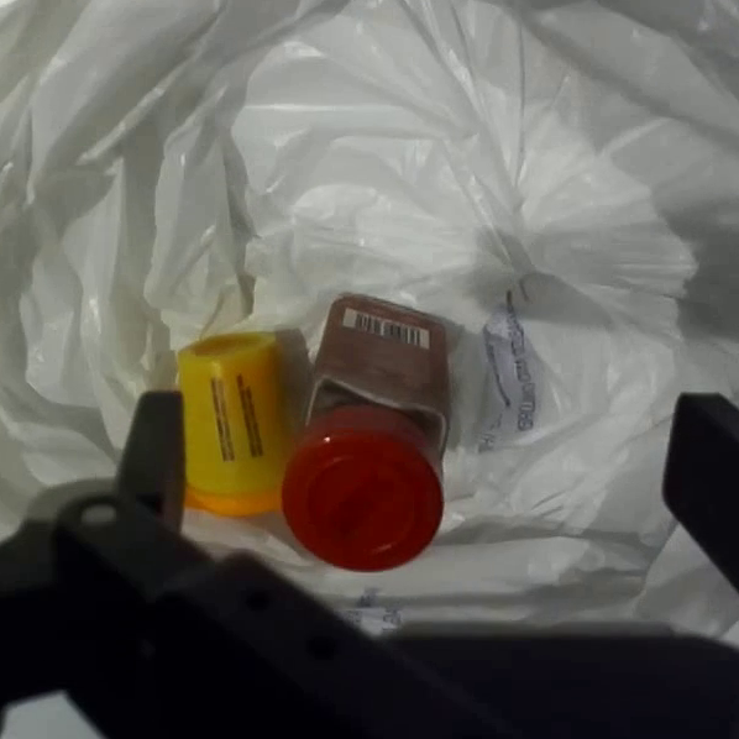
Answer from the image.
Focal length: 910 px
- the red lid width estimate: 42 millimeters
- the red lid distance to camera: 241 millimeters
